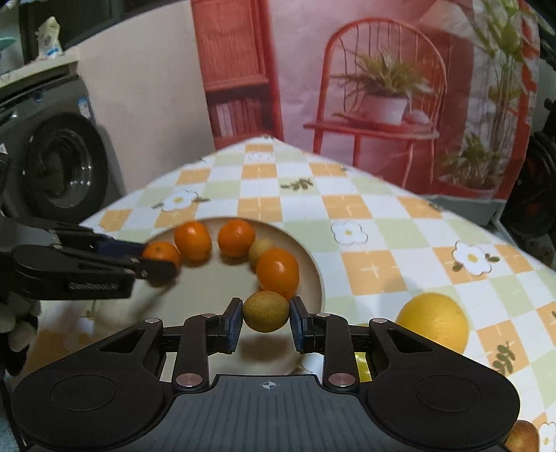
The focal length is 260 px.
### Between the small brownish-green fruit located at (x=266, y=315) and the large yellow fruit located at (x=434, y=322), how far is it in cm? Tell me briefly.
Straight line: 10.6 cm.

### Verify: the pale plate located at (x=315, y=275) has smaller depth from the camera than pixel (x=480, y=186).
Yes.

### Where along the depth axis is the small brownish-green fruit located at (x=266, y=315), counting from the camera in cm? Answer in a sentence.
It's about 12.9 cm away.

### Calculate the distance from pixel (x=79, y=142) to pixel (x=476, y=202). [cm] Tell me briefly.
Close to 168.8 cm.

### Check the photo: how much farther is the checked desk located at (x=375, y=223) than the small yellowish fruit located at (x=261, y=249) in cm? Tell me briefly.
About 5.8 cm.

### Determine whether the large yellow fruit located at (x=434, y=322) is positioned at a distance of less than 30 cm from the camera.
Yes.

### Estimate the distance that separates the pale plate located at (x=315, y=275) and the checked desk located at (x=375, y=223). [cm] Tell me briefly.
About 13.3 cm.

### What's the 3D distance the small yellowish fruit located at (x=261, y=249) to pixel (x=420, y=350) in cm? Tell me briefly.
Estimated: 17.4 cm.

